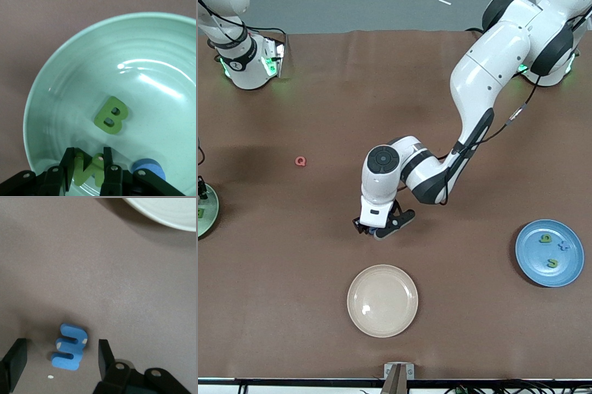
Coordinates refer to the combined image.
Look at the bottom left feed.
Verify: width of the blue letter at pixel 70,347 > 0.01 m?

yes

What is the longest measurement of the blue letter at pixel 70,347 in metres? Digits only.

0.037

